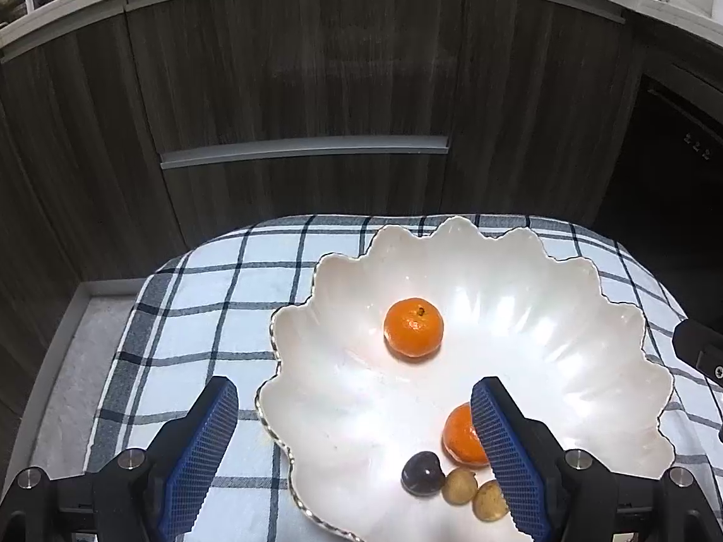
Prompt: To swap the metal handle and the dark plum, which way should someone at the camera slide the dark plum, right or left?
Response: left

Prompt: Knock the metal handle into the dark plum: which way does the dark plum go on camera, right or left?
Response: right

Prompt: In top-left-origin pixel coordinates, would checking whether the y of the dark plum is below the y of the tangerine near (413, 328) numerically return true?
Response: no

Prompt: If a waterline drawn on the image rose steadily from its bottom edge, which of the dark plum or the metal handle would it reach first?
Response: the dark plum

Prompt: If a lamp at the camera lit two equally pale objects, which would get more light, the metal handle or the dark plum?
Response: the dark plum

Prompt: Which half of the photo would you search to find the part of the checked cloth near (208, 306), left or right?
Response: left

